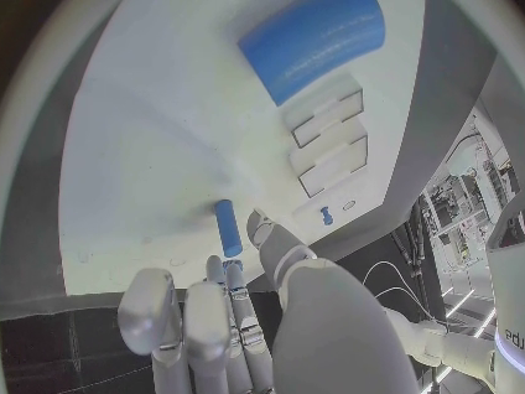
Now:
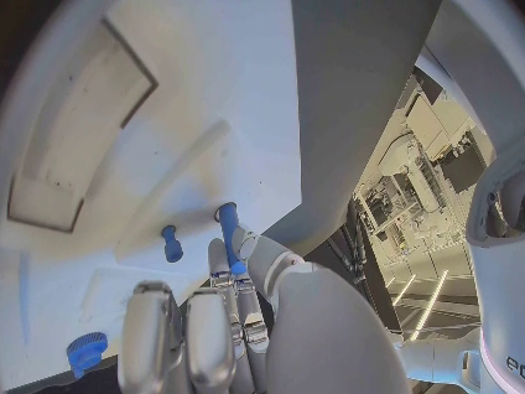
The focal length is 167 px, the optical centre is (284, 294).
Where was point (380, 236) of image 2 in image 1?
[443, 238]
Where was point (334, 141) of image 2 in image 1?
[407, 172]
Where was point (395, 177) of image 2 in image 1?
[463, 179]
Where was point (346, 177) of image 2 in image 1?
[412, 189]
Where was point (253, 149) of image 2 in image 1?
[368, 178]
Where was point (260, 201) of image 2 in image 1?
[361, 201]
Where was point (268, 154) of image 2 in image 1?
[373, 180]
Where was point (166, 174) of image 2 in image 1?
[335, 185]
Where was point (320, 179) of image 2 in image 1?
[395, 190]
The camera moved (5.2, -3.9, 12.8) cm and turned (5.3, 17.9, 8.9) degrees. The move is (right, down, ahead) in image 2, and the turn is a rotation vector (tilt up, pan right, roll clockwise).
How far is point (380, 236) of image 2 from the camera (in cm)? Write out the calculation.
Same point in image 1: (443, 238)
Lens distortion: too large to triangulate
Estimated depth ≈ 305.7 cm
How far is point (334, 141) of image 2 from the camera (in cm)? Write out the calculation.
Same point in image 1: (407, 172)
Lens distortion: too large to triangulate
Estimated depth ≈ 14.5 cm
